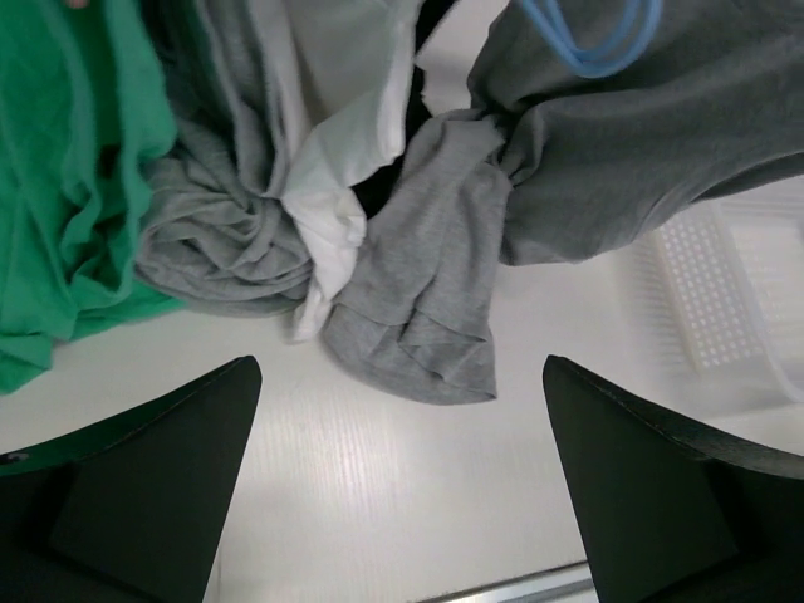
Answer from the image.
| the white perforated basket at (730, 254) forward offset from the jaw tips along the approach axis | 25 cm |
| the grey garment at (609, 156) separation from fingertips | 29 cm |
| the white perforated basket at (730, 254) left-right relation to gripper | right |
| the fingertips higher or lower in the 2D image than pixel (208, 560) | higher |
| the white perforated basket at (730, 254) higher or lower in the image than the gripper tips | higher |
